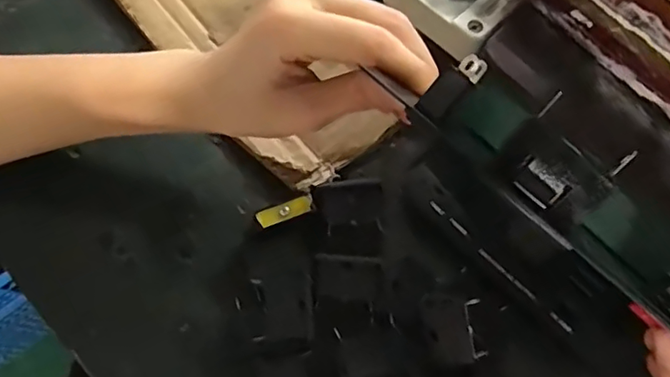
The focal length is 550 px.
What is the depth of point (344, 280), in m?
0.283
